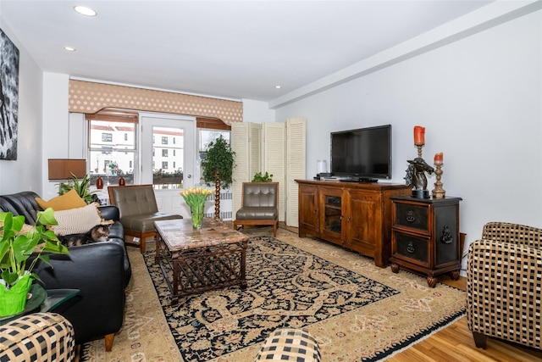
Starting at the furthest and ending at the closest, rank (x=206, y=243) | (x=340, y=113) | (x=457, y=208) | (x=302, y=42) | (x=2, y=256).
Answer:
(x=340, y=113) > (x=302, y=42) > (x=457, y=208) > (x=206, y=243) > (x=2, y=256)

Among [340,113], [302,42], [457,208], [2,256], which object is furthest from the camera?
[340,113]

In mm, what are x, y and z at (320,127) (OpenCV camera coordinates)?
(916, -986, 5121)

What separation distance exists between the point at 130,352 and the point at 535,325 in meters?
2.34

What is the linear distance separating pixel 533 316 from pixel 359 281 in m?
1.36

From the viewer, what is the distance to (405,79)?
3.60 metres

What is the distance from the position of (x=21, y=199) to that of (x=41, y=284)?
1.39 metres

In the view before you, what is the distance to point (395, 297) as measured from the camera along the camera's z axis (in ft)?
7.90

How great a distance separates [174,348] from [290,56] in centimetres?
351

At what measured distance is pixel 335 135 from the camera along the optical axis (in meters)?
4.40

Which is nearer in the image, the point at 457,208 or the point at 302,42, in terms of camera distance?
the point at 457,208

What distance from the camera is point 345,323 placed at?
6.61 feet

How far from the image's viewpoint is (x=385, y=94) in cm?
385

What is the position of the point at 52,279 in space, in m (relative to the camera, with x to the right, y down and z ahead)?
(-1.20, 0.54, 1.52)

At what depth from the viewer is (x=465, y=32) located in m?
2.83

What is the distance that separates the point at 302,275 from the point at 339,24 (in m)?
2.67

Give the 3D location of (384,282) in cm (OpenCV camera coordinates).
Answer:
(112, 100, 273)

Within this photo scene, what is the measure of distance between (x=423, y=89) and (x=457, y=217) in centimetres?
159

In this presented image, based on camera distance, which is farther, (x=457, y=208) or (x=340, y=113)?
(x=340, y=113)

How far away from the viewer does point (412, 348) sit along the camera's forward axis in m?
1.76

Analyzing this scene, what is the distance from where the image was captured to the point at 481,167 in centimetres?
285

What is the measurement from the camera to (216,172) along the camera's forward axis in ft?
17.9

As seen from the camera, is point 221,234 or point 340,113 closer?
point 221,234
